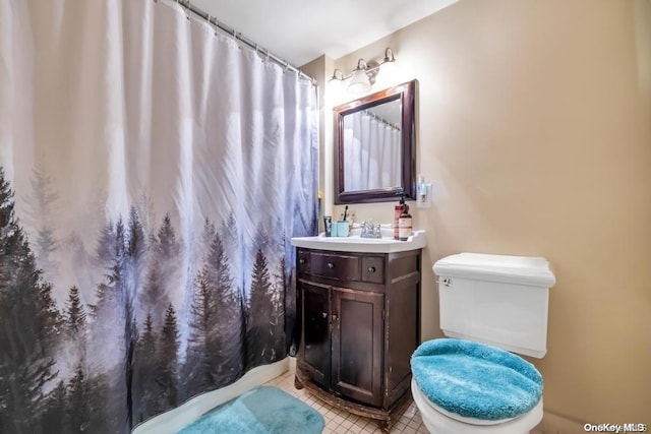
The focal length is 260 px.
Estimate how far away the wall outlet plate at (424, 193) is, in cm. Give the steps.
Endpoints: (425, 183), (424, 208)
Real span: about 14.4 cm
Apparent span = sqrt((425 - 424)^2 + (208 - 183)^2) = 25 px
Distance = focal length * real span / apparent span = 260 * 14.4 / 25 = 149.8 cm
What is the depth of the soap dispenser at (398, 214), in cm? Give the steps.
Endpoints: (403, 194), (393, 236)
Real span: about 24.6 cm
Apparent span = sqrt((403 - 393)^2 + (236 - 194)^2) = 43 px
Distance = focal length * real span / apparent span = 260 * 24.6 / 43 = 148.7 cm
